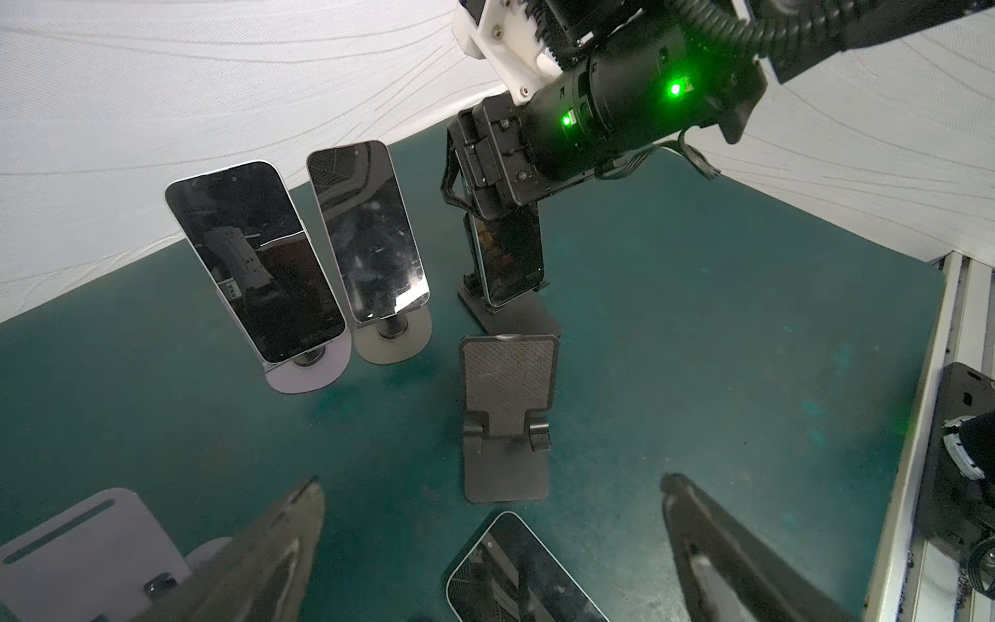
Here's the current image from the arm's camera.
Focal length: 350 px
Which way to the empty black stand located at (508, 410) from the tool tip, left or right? To reach the empty black stand located at (508, 410), the hand has to go right.
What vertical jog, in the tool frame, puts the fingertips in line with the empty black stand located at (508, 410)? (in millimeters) The gripper's vertical error to the empty black stand located at (508, 410), expressed in its own frame, is 101 mm down.
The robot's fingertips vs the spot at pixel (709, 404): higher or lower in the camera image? In the camera image, the robot's fingertips appear lower than the spot at pixel (709, 404).
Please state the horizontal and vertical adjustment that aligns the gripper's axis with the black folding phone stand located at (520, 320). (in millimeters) The alignment correction needed for the black folding phone stand located at (520, 320) in the tool frame is 36 mm right and 104 mm down.
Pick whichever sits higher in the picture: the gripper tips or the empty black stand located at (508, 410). The empty black stand located at (508, 410) is higher in the picture.
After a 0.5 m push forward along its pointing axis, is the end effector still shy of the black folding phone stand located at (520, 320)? No
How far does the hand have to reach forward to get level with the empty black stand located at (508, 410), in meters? The fingertips would come level with the empty black stand located at (508, 410) after a forward move of 0.139 m.
